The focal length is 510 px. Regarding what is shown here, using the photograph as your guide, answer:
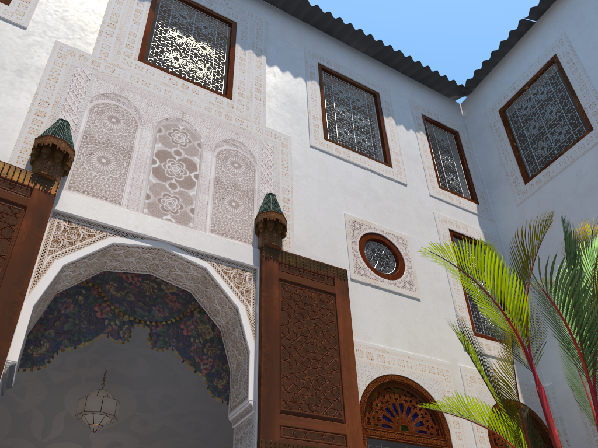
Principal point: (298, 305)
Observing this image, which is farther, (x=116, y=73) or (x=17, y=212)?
(x=116, y=73)

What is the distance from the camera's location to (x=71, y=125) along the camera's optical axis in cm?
276

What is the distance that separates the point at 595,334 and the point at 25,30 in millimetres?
3449

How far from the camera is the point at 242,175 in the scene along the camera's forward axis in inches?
127

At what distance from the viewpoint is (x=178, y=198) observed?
2.88m

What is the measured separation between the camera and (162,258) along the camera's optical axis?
108 inches

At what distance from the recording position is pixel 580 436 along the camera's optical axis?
3.38 meters

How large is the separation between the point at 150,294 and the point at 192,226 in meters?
0.44

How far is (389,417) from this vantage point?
2874 mm

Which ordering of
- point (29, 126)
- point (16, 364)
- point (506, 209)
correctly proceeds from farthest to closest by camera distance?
point (506, 209), point (29, 126), point (16, 364)

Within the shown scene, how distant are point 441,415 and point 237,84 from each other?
2.65 metres

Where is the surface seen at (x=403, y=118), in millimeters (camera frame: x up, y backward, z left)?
(1690, -4628, -943)

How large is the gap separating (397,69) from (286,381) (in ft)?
12.8

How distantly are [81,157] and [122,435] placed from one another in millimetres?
2551

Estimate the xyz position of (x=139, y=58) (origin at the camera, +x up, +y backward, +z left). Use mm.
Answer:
(1594, -3302, 1031)

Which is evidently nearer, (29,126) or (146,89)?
(29,126)

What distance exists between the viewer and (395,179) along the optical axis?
4.05 metres

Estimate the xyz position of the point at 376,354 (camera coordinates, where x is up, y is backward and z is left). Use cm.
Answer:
(-29, -303, -46)

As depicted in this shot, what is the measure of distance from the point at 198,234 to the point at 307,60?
231 centimetres

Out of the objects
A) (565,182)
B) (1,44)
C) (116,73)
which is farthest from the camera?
(565,182)

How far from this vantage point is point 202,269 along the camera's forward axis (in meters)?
2.75

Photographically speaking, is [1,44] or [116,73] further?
[116,73]

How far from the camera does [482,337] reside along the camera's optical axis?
11.9 feet
